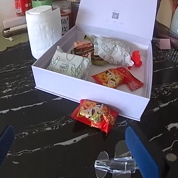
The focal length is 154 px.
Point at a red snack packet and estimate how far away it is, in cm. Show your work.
Position in the image: (95, 115)
Endpoints: (78, 107), (115, 123)
Size in pixels = √((115 − 78)² + (123 − 107)²) = 40 px
Real size ≈ 6.9 cm
Depth = focal length × real size / size in pixels = 154 × 6.9 / 40 = 26.6 cm
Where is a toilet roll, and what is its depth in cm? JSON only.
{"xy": [43, 31], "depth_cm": 35.1}
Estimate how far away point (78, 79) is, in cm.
25.8
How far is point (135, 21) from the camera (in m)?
0.37
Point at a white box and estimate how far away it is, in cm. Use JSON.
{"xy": [90, 93], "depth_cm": 26.7}
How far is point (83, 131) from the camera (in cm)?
25.0
